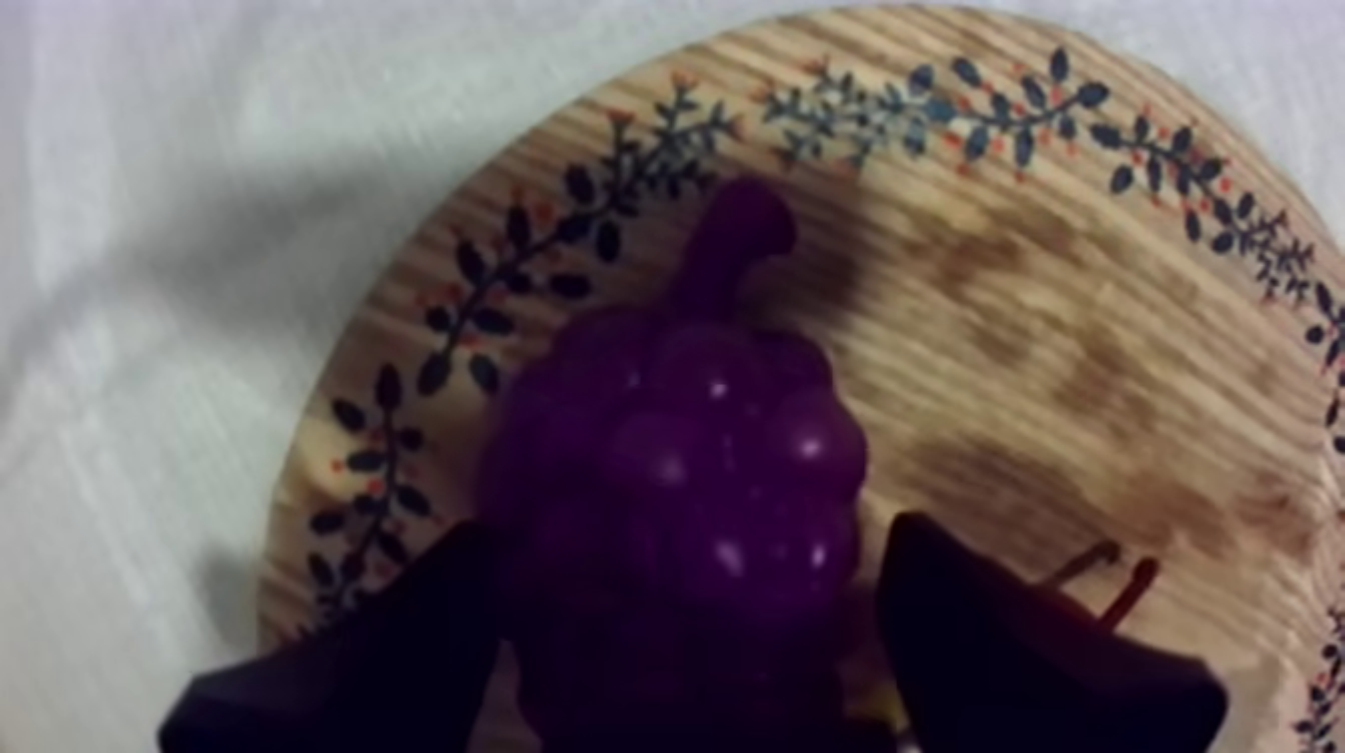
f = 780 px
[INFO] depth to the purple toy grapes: 10.6 cm.
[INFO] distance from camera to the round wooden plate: 15.9 cm.
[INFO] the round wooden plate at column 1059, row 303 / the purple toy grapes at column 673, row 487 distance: 10.7 cm.
